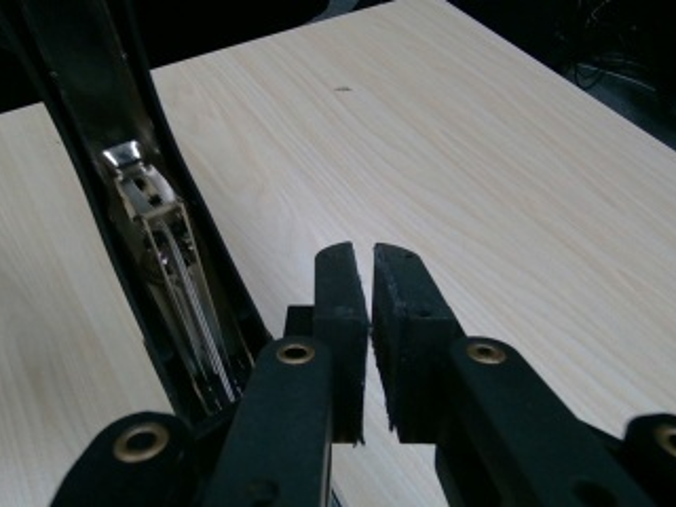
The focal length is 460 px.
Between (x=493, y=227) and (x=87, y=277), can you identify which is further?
(x=493, y=227)

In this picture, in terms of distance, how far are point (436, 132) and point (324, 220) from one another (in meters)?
0.147

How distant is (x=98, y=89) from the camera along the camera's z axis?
13.6cm

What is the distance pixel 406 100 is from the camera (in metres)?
0.429

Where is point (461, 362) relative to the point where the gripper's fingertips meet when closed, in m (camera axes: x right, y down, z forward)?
(0.014, 0.010, -0.041)

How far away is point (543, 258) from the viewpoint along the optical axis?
33.8 centimetres

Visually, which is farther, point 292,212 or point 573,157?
point 573,157

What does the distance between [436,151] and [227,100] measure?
0.187 metres

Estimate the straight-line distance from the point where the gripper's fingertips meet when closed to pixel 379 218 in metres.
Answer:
0.233

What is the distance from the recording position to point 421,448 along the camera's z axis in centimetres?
24.9

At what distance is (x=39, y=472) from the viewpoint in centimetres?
22.1

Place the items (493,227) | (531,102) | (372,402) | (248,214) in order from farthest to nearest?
1. (531,102)
2. (493,227)
3. (248,214)
4. (372,402)

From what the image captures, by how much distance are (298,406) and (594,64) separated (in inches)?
78.02

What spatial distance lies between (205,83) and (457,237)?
0.260 metres

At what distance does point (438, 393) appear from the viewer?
80 mm

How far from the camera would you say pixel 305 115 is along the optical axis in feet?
1.311

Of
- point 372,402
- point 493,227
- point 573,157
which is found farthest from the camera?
point 573,157

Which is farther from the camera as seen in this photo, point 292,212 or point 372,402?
point 292,212

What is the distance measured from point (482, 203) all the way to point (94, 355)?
0.290m

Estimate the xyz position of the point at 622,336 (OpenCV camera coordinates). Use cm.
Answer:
(18.7, 5.5, 30.7)

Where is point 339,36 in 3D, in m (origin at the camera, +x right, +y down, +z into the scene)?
(0.001, -0.226, 0.477)

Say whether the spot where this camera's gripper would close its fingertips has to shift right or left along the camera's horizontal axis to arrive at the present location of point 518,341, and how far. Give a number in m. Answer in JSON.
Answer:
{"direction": "right", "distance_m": 0.109}

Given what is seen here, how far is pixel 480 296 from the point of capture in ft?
1.022

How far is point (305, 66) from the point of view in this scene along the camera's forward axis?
44.2cm

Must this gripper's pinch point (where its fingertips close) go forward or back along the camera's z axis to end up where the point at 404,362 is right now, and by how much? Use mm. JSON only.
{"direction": "back", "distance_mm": 32}

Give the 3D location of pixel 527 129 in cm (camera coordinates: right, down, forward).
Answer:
(17.2, -11.3, 42.3)

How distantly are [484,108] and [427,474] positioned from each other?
33.0 centimetres
